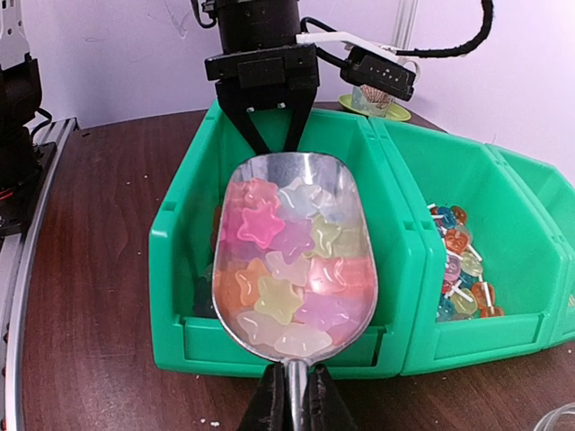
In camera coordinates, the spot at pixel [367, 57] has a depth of 19.0 centimeters.
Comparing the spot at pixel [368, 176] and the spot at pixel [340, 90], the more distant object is the spot at pixel [340, 90].
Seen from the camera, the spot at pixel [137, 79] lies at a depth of 45.8 centimeters.
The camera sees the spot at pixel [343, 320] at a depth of 9.2 centimeters.
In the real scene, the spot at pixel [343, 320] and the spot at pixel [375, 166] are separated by 11.8 centimeters, point to point.
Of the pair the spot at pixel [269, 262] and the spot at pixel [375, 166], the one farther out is the spot at pixel [375, 166].
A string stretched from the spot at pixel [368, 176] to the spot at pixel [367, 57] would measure 8.5 centimeters.
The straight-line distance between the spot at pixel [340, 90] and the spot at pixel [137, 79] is 44.4 centimeters.
